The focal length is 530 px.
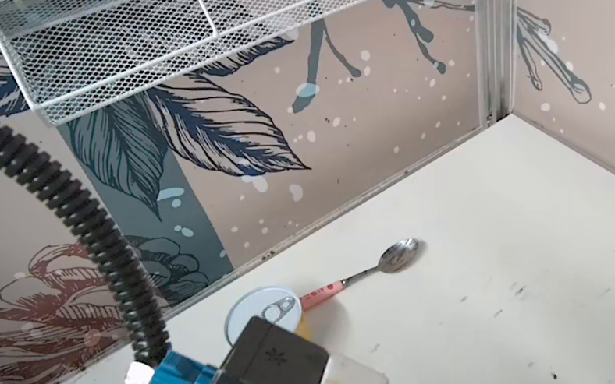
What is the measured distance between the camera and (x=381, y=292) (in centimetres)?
58.3

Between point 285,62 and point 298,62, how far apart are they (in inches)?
0.66

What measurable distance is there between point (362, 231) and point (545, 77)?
0.335m

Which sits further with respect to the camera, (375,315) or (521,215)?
(521,215)

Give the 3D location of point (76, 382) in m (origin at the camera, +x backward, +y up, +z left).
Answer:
(-0.611, -0.188, 0.234)

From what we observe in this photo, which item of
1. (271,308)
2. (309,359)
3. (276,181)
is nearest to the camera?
(309,359)

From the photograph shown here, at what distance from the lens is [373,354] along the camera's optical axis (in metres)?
0.530

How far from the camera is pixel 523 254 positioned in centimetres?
56.5

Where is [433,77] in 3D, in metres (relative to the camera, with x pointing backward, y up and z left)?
(-0.742, 0.155, -0.184)

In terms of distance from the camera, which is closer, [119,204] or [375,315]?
[375,315]

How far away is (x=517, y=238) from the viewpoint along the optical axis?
582mm

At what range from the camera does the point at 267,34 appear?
0.523 metres

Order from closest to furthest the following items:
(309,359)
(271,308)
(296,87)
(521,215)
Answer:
(309,359)
(271,308)
(521,215)
(296,87)

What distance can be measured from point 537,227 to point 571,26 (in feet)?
0.821

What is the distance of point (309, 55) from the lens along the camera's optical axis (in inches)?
25.34

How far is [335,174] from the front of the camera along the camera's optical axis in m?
0.742

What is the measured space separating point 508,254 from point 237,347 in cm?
49.5

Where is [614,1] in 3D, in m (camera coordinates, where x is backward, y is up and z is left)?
(-0.554, 0.207, -0.355)

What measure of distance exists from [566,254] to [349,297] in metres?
0.250

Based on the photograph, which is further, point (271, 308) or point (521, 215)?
point (521, 215)

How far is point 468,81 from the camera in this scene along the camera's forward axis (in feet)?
2.546

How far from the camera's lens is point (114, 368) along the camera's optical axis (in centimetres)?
61.1

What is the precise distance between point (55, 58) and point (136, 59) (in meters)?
0.060
